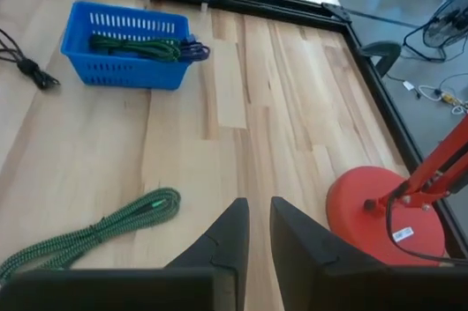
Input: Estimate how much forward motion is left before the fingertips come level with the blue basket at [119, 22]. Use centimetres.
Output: That'd be 35.8 centimetres.
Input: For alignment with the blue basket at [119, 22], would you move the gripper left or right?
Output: Left!
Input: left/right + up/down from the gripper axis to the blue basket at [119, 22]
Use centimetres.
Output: It's 17.8 centimetres left and 9.8 centimetres up in the gripper's frame.
